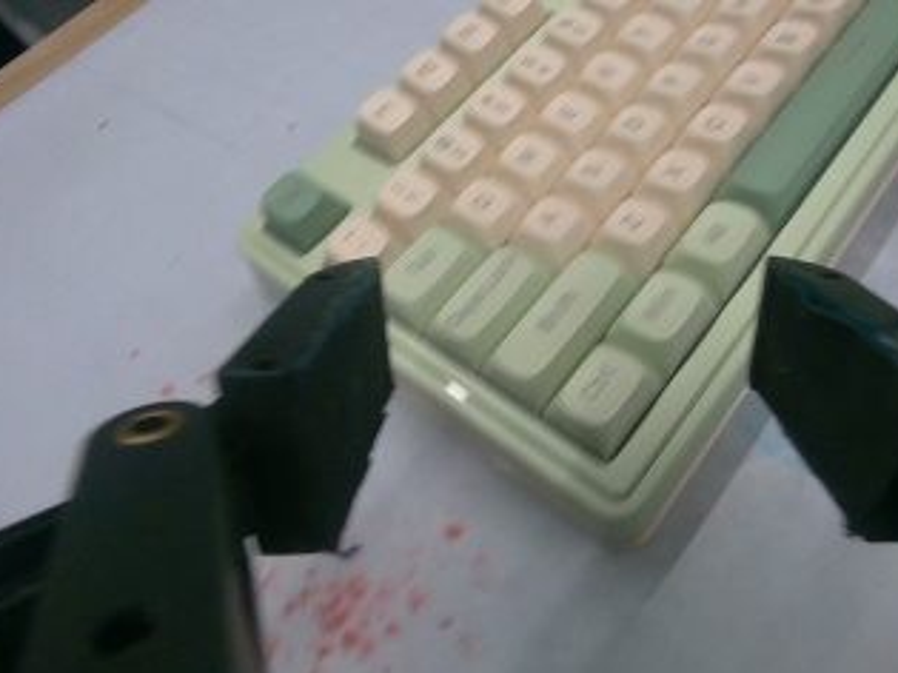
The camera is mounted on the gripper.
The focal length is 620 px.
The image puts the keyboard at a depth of 17 cm.
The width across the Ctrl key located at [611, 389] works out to 2 cm.
